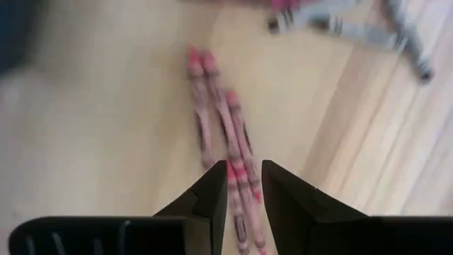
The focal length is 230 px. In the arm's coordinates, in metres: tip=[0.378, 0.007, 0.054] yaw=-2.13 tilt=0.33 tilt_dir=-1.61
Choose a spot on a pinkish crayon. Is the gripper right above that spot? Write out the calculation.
Pinkish crayon: pixel (231, 95)
Going straight down, the gripper lands at: (216, 139)
Gap right in the picture ~ 0.010 m
Gap up in the picture ~ 0.031 m
Picture right, in the arm's axes = (cos(yaw), sin(yaw)) = (cos(-2.13), sin(-2.13)) = (-0.531, -0.848)
Picture up, in the arm's axes = (-sin(yaw), cos(yaw)) = (0.848, -0.531)
Move = gap right * picture right + gap up * picture up = 0.010 * (-0.531, -0.848) + 0.031 * (0.848, -0.531) = (0.021, -0.025) m
Target = tip + move = (0.378, 0.007) + (0.021, -0.025) = (0.399, -0.018) m
Distance to move = sqrt(0.021**2 + (-0.025)**2) = 0.033 m
Lined up (within 0.02 m)? 0.033 >= 0.02, so no
